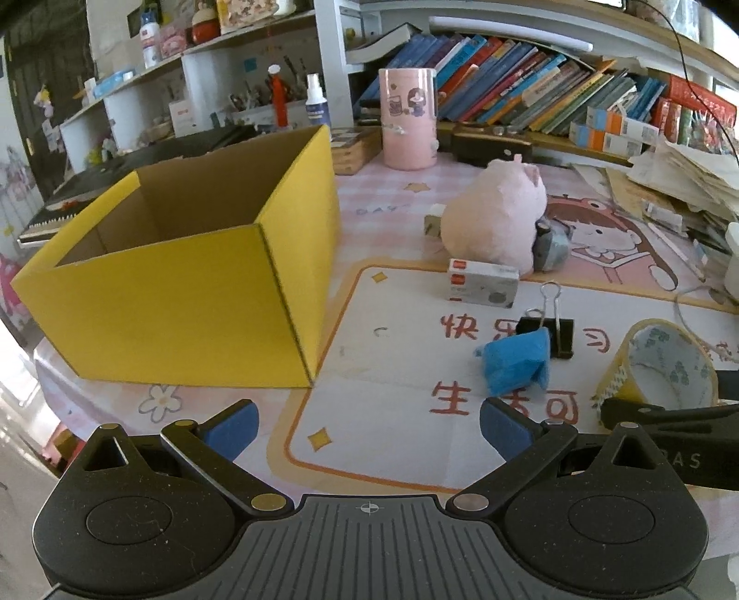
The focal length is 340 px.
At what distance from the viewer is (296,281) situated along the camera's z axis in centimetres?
18.9

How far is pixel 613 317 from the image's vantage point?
241 millimetres

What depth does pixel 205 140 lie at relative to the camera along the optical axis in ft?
2.085

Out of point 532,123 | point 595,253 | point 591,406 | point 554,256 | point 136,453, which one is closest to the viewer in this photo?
point 136,453

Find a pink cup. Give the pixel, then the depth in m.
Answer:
[409, 120], 0.439 m

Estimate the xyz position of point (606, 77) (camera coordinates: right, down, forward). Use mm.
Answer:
(448, -460, 421)

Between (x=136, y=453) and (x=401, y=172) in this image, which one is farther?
(x=401, y=172)

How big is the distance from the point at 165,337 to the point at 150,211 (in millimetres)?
252

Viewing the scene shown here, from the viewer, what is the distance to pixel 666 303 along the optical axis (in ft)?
0.801

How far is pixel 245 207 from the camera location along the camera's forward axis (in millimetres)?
349

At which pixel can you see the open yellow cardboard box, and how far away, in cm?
(185, 300), 16.6 cm

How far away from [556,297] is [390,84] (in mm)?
375

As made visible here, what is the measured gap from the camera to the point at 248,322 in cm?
17.8

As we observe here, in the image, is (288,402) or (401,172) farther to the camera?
(401,172)

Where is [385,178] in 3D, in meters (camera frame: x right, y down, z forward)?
(0.020, -0.203, 0.474)

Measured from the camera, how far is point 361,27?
2.040 feet

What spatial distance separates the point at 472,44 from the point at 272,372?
0.654m

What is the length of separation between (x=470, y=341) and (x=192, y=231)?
0.336 m

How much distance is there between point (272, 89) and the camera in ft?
1.862
